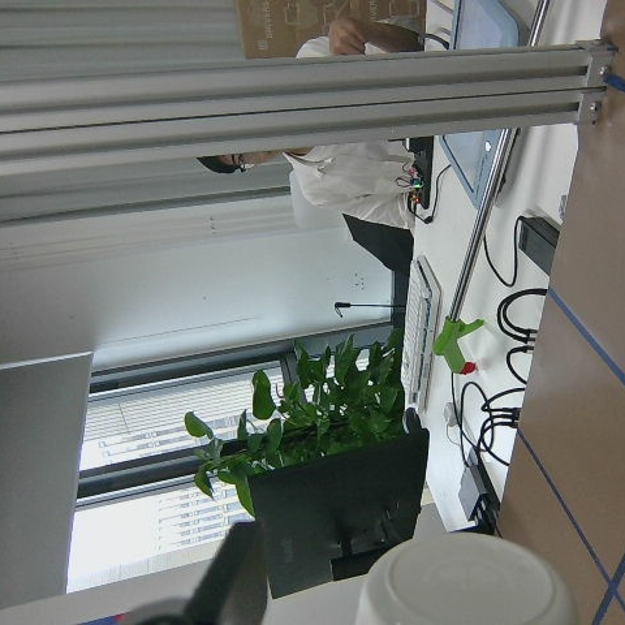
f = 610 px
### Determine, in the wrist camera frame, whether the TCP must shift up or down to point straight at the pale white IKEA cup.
down

